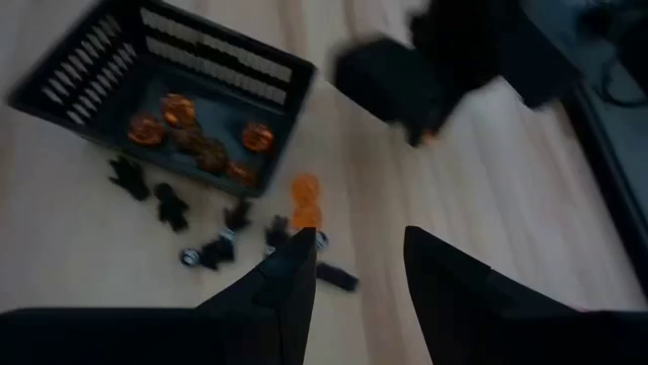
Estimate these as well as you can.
Q: How far away from the viewer does the surface at 530,75 sit in millimetres?
A: 177mm
Q: What's the range from the camera to the surface at 51,97 in millimetres?
A: 202mm
Q: Next: depth of the surface at 184,127 minus depth of the surface at 357,87. I need it in millimetres.
A: 59mm
Q: What's the range from the camera to the surface at 603,155 in millimetres?
A: 335mm
Q: So how far away from us is the surface at 100,233 in this picture in millimetres?
A: 214mm
